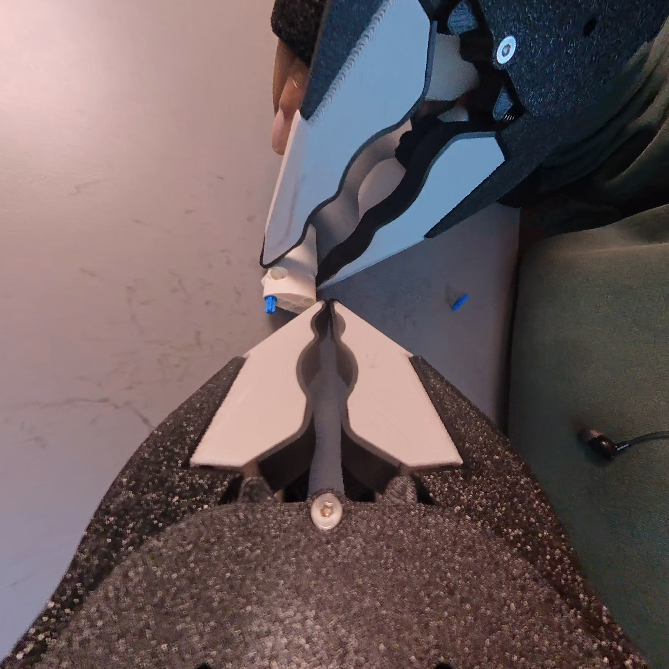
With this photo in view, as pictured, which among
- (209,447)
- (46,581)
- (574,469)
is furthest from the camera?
(574,469)

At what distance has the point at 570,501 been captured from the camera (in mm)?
186

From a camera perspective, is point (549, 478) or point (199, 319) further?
point (549, 478)

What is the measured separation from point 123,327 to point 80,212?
47mm

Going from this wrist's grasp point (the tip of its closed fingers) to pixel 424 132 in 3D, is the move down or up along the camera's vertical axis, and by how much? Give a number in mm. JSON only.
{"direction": "up", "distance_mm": 72}

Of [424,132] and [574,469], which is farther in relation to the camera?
[574,469]

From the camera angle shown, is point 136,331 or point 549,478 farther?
point 549,478

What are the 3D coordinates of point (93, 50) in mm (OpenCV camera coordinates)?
(-101, -119, 117)

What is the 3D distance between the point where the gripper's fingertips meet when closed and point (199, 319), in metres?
0.067

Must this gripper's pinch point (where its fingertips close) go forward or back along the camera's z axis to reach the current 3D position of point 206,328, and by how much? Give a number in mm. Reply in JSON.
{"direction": "back", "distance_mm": 25}

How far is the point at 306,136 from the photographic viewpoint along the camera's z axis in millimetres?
95

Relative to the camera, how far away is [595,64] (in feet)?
0.293

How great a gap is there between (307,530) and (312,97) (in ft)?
0.377

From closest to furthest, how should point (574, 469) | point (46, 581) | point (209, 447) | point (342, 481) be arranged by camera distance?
1. point (209, 447)
2. point (46, 581)
3. point (342, 481)
4. point (574, 469)

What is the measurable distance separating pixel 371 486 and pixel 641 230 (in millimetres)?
317

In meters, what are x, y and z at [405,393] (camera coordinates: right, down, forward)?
(0.021, 0.017, 0.083)

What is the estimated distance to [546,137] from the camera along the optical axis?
10.7cm

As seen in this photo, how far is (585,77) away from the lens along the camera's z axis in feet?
0.300

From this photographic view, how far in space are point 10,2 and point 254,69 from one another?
0.095 meters

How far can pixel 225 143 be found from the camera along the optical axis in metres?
0.142

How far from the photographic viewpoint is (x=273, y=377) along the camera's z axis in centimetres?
8.9

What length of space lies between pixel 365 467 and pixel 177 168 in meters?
0.148

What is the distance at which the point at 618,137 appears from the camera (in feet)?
0.766

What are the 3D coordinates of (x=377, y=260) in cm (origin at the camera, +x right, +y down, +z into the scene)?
(2.1, -3.6, 13.6)

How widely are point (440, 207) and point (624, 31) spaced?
6.6cm

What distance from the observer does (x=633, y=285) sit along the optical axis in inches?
7.73

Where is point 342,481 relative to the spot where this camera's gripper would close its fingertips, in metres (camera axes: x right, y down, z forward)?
(0.004, 0.095, 0.001)
